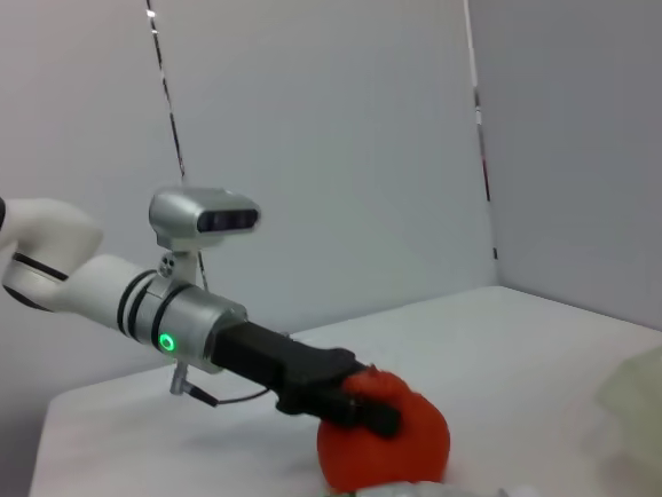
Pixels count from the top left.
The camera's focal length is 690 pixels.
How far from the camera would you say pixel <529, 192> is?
Maybe 868 millimetres.

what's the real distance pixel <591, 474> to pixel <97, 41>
Best guess: 683 millimetres.

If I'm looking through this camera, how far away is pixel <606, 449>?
485 millimetres.

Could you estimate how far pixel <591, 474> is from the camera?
Close to 455 millimetres.

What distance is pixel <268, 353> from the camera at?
The depth is 502 millimetres.

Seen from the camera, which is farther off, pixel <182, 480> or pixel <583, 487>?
Pixel <182, 480>, it's more distant.

